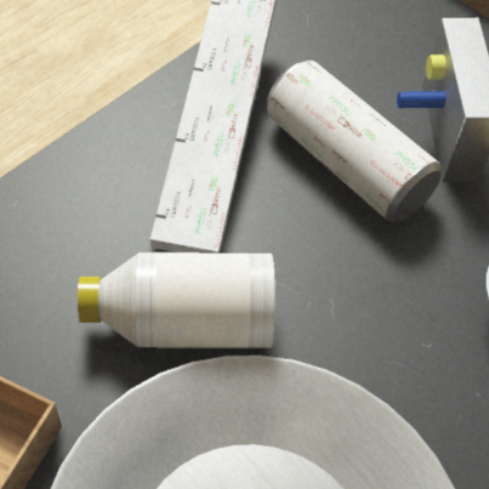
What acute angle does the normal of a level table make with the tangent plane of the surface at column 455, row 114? About 0°
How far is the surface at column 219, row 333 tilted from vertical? About 16°
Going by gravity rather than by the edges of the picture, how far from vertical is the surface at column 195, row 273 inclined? About 87°
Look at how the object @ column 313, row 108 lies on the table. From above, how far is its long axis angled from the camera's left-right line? About 49°
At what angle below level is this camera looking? About 55°
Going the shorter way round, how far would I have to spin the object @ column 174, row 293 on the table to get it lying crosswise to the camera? About 2°
